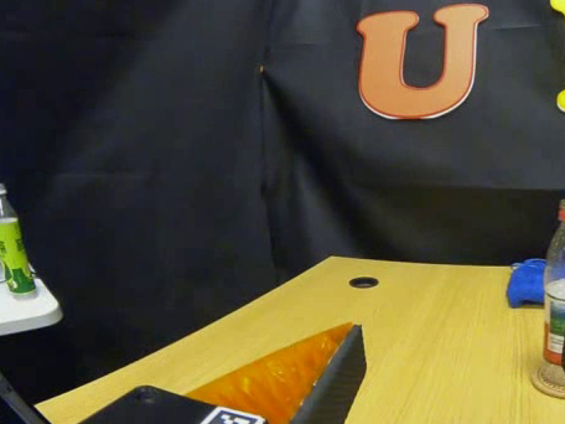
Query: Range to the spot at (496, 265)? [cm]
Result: 64.1 centimetres
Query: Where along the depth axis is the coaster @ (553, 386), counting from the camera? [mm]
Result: 273 millimetres
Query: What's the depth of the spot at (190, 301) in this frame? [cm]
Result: 85.7 centimetres
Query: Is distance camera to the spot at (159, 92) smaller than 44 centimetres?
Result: no
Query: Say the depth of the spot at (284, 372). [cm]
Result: 12.5 centimetres
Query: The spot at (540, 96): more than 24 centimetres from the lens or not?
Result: yes
